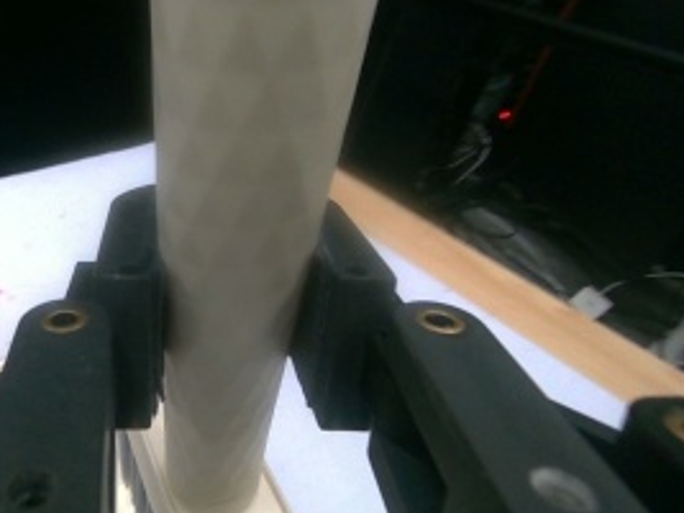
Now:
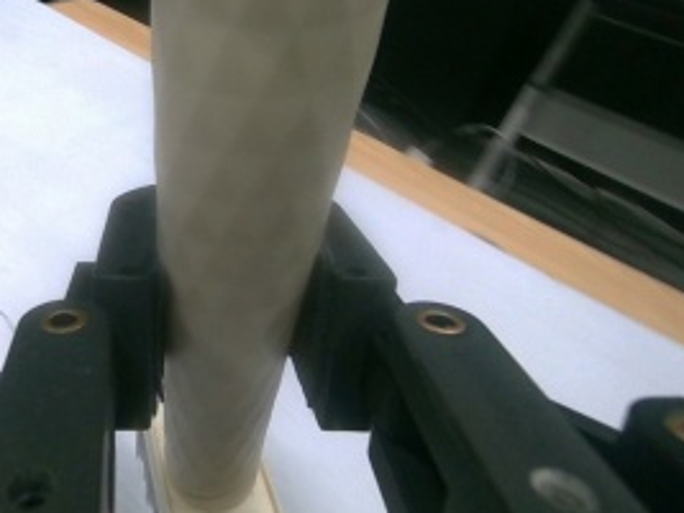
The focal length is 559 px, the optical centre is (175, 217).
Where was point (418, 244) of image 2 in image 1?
out of view
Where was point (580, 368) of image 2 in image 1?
out of view
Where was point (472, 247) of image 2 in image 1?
out of view
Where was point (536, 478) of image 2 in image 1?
on the gripper
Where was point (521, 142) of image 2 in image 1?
out of view
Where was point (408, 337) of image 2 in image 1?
on the gripper
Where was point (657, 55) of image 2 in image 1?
out of view
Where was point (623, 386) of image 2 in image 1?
out of view
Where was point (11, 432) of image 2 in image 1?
on the gripper
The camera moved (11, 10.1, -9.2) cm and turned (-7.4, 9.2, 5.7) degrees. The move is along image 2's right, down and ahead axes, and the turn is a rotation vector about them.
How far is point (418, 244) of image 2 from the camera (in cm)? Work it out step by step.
In image 1: out of view, so can't triangulate
Estimated depth ≈ 38.6 cm
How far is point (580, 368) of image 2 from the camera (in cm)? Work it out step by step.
In image 1: out of view, so can't triangulate
Estimated depth ≈ 32.1 cm
